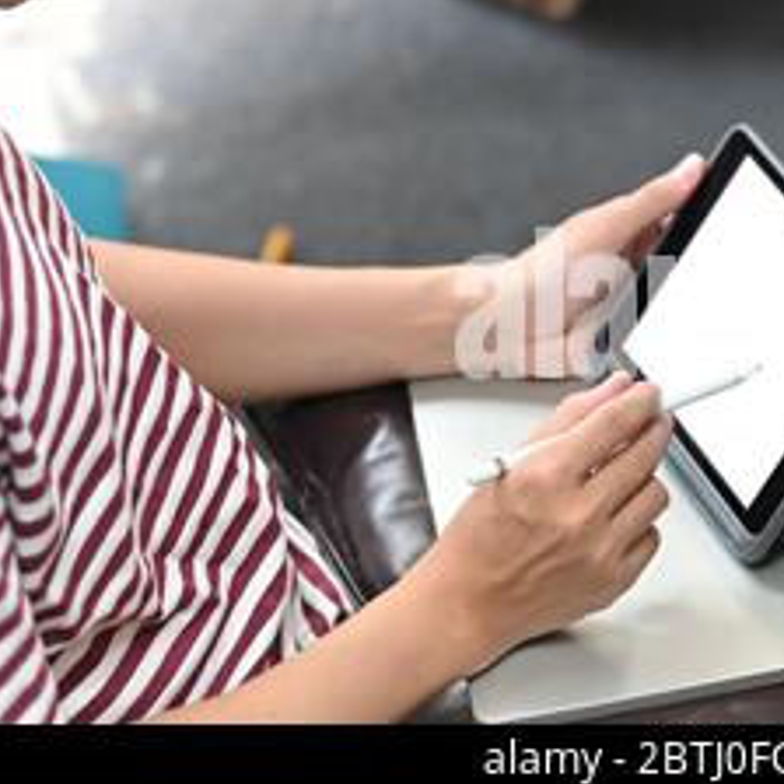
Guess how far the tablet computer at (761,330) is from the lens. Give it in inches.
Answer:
62.3 in, roughly.
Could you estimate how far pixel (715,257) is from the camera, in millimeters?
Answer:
Depth: 1626 mm.
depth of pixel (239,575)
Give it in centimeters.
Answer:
About 155.8 cm from the camera.
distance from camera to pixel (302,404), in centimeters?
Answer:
About 172.9 cm from the camera.
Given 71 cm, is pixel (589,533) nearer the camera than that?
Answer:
no
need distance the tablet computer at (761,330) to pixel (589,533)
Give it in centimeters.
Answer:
14.5 cm or so.
